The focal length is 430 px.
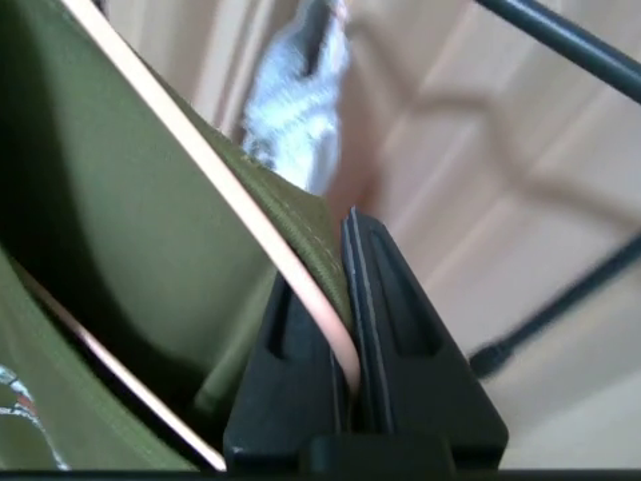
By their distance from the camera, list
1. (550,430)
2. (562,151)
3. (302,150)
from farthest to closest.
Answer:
(550,430)
(562,151)
(302,150)

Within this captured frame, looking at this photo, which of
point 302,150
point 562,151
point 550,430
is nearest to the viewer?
point 302,150

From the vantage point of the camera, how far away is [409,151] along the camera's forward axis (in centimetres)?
63.8

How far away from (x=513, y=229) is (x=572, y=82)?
20.9cm

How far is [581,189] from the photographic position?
0.554 m

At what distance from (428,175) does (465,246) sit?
12.8 cm

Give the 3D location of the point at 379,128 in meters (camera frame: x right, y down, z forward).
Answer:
(0.086, -0.161, 0.634)

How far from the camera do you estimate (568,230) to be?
58.8 cm

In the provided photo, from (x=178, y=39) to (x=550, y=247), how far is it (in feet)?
2.048

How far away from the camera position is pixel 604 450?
76.8 cm

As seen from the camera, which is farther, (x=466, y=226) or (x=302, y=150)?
(x=466, y=226)

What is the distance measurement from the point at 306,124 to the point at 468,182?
1.070 feet

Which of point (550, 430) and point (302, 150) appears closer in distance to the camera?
point (302, 150)

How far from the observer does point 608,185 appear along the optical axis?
0.535m

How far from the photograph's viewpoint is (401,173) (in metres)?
0.665

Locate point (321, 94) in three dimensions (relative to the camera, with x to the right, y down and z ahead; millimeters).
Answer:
(1, -131, 392)

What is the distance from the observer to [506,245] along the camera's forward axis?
0.646 m

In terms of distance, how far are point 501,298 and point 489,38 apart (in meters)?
0.384

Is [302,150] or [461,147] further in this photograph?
[461,147]

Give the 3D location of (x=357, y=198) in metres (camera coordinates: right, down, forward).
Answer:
(0.061, -0.070, 0.729)

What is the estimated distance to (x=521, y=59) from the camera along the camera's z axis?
50.8 centimetres

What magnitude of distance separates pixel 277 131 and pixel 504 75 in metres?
0.302

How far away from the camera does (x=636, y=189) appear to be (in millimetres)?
521
